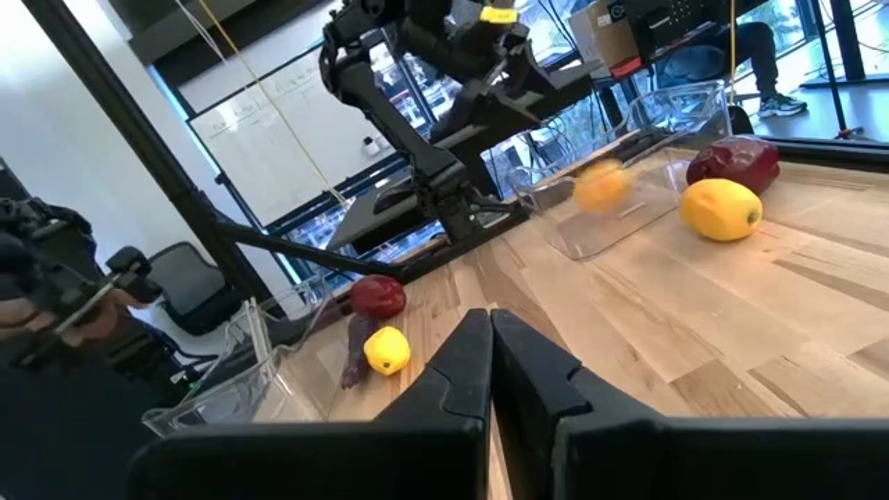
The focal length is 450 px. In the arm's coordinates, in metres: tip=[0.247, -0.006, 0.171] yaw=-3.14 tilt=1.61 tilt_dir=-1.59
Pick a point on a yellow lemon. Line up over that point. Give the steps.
Yellow lemon: at (720, 207)
Where the gripper would land: below the image
Offset right in the image ≈ 0.189 m
Offset up in the image ≈ 0.308 m
Image right, in the arm's axes = (cos(yaw), sin(yaw)) = (cos(-3.14), sin(-3.14)) = (-1.000, -0.002)
Image up, in the arm's axes = (-sin(yaw), cos(yaw)) = (0.002, -1.000)
Move = offset right × image right + offset up × image up = 0.189 × (-1.000, -0.002) + 0.308 × (0.002, -1.000) = (-0.188, -0.308) m
Goal = tip + move = (0.247, -0.006) + (-0.188, -0.308) = (0.059, -0.314) m
Length of the move = √((-0.188)² + (-0.308)²) = 0.361 m
Already lined up (within 0.02 m)? 0.361 ≥ 0.02, so no
